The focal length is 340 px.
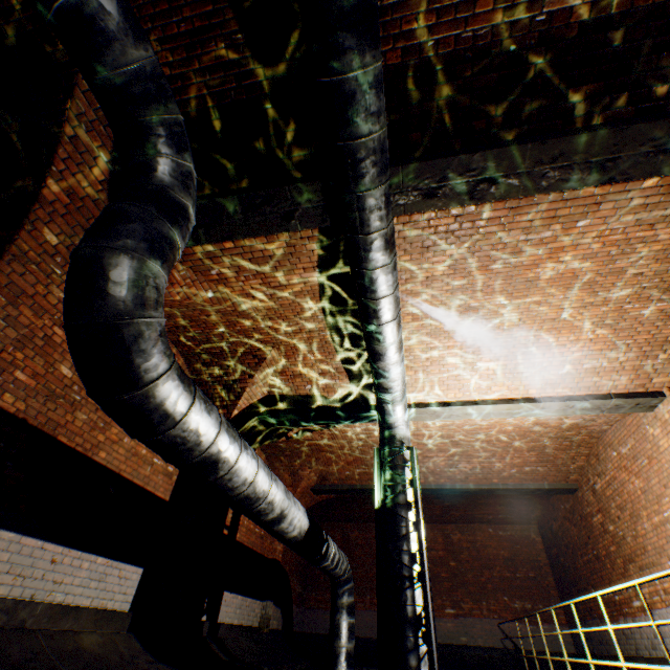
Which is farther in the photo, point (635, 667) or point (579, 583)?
point (579, 583)

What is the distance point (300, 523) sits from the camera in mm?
5320

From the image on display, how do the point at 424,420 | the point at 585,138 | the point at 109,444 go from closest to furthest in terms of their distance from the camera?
the point at 585,138
the point at 109,444
the point at 424,420

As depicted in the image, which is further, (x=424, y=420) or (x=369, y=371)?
(x=424, y=420)

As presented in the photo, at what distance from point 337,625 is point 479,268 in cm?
920

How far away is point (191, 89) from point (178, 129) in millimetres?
824

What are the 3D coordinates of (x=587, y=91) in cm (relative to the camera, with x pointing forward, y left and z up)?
(313, -236, 227)

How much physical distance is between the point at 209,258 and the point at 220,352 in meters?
2.53

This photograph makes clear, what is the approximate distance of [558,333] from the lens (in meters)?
5.84

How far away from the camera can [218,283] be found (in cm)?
530

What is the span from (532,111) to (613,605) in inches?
462

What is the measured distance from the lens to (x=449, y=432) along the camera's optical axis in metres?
8.78

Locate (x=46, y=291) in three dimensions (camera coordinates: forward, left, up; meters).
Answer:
(3.97, 3.42, 0.52)

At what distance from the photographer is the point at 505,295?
17.4 ft

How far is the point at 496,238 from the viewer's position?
4.39 m

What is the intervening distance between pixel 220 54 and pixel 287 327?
390cm

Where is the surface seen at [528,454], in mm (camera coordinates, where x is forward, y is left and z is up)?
(9422, -5432, -3371)

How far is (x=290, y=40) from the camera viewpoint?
3.12 meters

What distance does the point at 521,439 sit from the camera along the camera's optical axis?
8852 mm

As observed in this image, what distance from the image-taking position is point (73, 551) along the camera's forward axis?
14.5 feet

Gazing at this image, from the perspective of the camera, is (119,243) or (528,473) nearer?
(119,243)

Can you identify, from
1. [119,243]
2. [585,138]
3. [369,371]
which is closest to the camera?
[119,243]

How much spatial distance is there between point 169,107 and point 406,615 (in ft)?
22.0
